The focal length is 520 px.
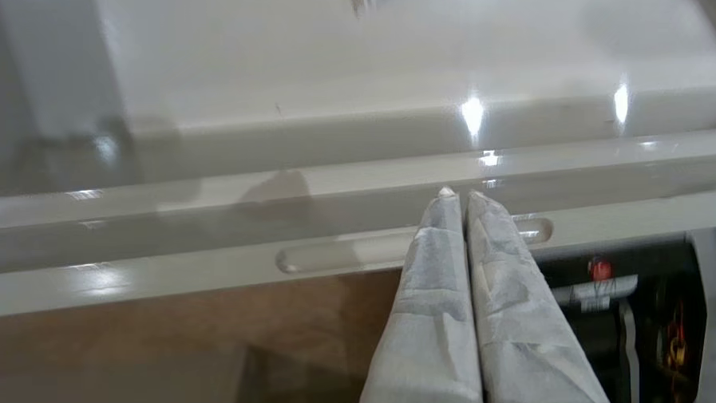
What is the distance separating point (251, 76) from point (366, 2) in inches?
3.72

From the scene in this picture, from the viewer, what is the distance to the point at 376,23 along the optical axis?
0.374 m

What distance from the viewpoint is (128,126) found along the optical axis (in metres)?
0.377

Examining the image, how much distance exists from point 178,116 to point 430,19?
189mm

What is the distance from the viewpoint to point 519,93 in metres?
0.386

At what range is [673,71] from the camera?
392 mm

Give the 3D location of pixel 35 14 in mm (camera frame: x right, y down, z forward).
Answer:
(-201, -116, 359)

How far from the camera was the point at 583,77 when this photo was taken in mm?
388

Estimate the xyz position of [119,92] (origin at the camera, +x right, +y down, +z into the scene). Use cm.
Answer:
(-15.8, -7.2, 37.4)

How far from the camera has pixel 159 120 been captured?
379 mm

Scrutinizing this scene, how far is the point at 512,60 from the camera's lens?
1.255 feet

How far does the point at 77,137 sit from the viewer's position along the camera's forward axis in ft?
1.206

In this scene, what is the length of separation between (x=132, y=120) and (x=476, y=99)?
0.241 meters

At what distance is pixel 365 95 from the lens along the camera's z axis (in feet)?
1.258

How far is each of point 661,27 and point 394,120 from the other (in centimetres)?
21.9

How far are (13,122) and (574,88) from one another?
38.5cm

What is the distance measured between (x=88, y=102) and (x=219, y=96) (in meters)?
0.084

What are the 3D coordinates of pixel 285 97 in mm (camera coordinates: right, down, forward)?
(-50, -73, 382)
